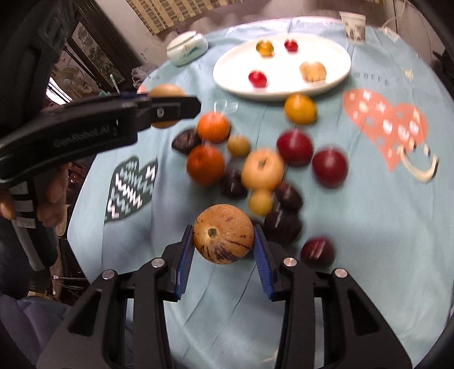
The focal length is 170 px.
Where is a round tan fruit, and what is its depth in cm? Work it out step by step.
Pixel: (223, 230)
Edge pixels: (193, 234), (253, 234)
Apparent size = 253 − 193 = 60 px
True size ≈ 3.9 cm
Distance from the camera = focal length × true size / apparent size = 170 × 3.9 / 60 = 11.1 cm
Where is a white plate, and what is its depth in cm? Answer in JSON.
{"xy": [232, 69], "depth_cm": 29.8}
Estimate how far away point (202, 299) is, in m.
0.15
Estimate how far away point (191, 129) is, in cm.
24.6
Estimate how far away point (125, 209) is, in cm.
26.1
